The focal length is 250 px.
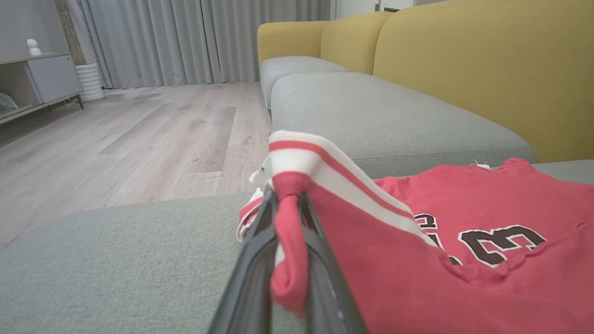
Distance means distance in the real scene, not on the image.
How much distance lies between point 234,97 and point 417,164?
2.278 metres

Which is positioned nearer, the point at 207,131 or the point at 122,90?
the point at 207,131

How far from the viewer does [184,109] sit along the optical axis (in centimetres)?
213.4

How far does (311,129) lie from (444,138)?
288 millimetres

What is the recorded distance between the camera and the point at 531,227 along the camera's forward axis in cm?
23.4

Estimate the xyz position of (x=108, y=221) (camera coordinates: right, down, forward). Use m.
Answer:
(-0.225, 0.065, 0.281)

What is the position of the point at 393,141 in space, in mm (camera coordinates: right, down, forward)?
(200, -53, 535)

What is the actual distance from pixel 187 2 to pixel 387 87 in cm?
296.3

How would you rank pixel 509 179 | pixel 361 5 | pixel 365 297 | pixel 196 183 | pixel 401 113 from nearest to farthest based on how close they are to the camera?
1. pixel 365 297
2. pixel 509 179
3. pixel 401 113
4. pixel 196 183
5. pixel 361 5

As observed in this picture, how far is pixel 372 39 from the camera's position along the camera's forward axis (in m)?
1.479

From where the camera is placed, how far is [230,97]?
2507mm

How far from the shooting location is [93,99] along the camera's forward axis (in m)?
2.460

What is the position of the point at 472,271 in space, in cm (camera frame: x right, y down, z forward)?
(12.9, 7.7, 18.2)

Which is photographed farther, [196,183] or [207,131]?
[207,131]

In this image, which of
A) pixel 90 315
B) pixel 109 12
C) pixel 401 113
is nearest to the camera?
pixel 90 315

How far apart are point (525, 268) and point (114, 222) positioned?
0.398 metres

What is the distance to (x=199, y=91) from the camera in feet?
9.263

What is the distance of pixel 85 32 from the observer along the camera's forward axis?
9.118 feet

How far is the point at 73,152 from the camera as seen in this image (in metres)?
1.344

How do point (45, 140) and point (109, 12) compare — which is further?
point (109, 12)

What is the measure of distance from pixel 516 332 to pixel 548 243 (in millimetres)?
115

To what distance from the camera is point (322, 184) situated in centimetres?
10.9

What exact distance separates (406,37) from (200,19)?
2.725 metres
